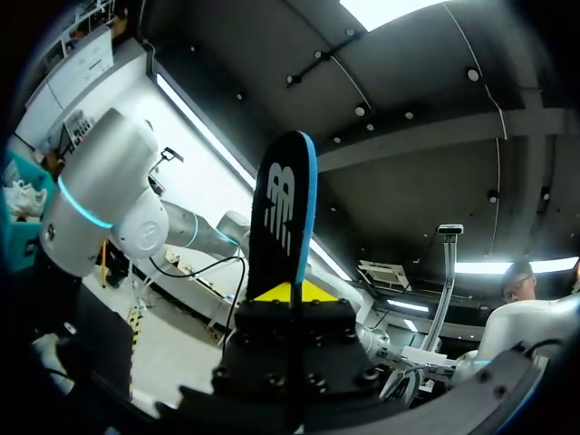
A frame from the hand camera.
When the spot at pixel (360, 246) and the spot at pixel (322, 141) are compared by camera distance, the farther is the spot at pixel (360, 246).
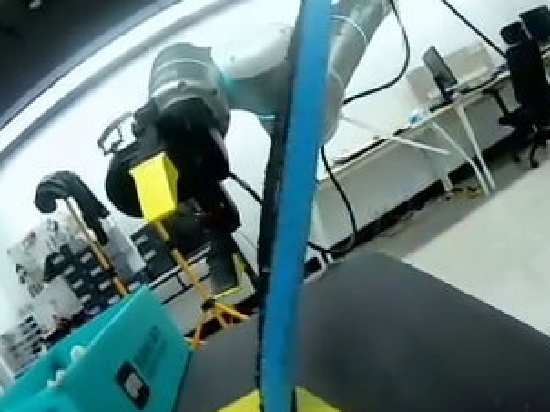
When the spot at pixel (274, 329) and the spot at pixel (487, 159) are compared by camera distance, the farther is the spot at pixel (487, 159).
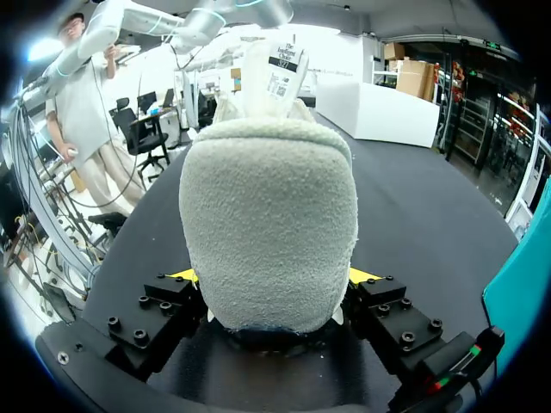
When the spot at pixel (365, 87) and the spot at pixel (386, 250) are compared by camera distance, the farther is the spot at pixel (365, 87).
